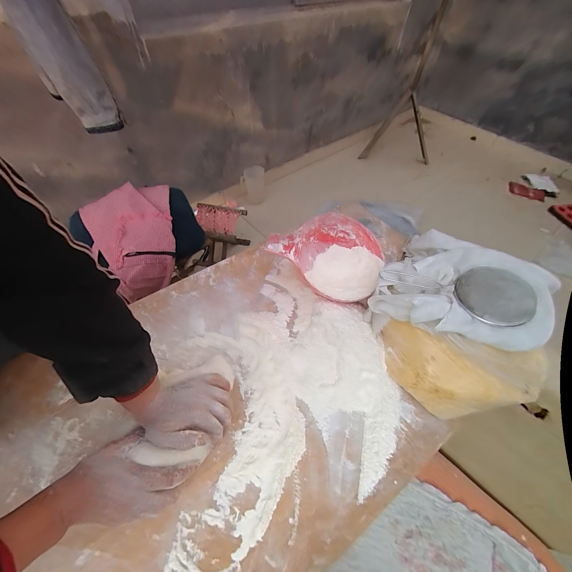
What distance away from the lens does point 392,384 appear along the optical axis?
1.507ft

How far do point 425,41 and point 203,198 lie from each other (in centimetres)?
116.7

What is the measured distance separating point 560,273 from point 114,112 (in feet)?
5.635

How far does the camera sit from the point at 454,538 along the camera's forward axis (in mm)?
561

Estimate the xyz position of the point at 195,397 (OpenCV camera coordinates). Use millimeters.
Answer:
(-124, 152, 368)

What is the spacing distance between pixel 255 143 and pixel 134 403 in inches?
45.44

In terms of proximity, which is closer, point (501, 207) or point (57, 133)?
point (57, 133)

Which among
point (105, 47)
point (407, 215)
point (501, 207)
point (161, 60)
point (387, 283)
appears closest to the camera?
point (387, 283)

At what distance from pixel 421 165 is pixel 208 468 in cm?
180.4

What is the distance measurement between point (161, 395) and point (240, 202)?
45.33 inches

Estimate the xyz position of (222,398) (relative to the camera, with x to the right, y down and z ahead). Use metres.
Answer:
(-0.091, 0.161, 0.386)

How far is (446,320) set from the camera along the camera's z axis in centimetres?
38.8

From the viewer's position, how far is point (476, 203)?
4.731 ft

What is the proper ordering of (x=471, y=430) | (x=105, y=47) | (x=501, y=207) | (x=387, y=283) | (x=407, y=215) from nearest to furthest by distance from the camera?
(x=387, y=283), (x=471, y=430), (x=105, y=47), (x=407, y=215), (x=501, y=207)

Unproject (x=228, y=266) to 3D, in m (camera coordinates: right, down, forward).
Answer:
(-0.125, -0.043, 0.589)

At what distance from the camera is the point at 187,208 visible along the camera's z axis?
35.90 inches

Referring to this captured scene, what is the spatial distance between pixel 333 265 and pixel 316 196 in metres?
1.208

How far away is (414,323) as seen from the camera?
0.423m

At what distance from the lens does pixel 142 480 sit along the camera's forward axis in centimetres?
31.4

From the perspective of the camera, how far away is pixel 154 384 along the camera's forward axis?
0.374 meters

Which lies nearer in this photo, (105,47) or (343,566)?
(343,566)

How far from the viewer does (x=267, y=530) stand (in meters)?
0.357
